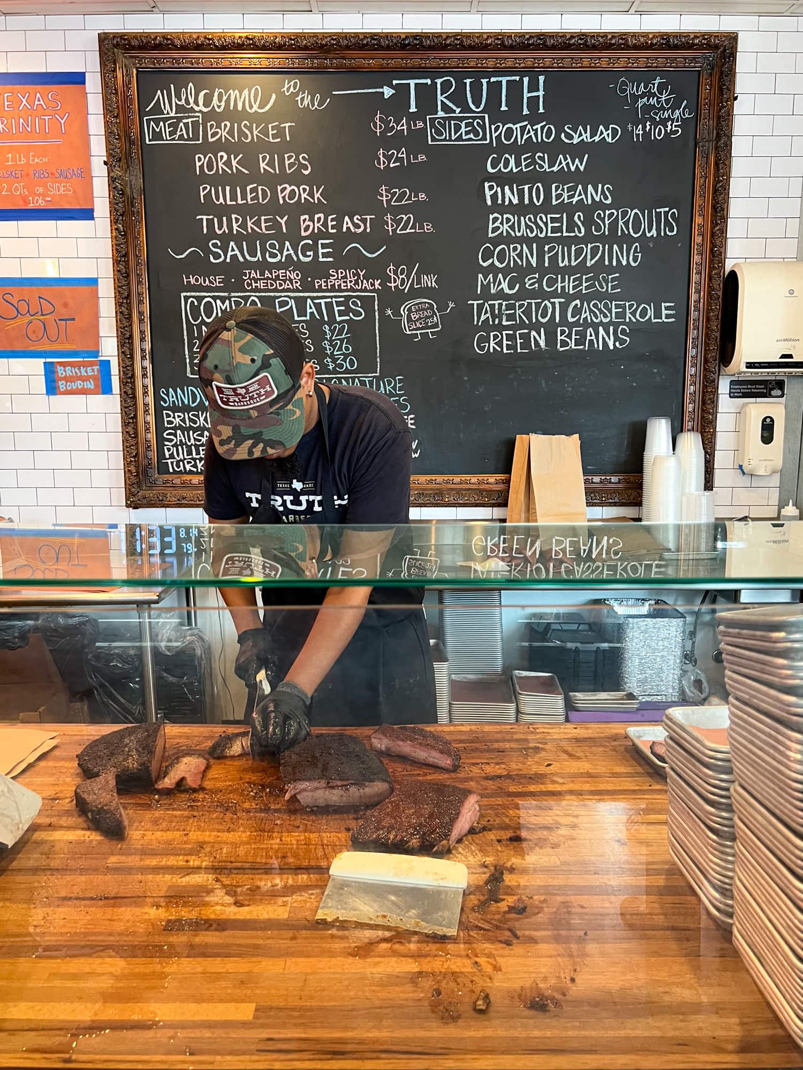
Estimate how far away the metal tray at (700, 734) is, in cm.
103.2
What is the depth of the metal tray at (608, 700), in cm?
117.1
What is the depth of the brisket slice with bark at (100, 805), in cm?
112.3
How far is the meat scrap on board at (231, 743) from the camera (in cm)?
124.3
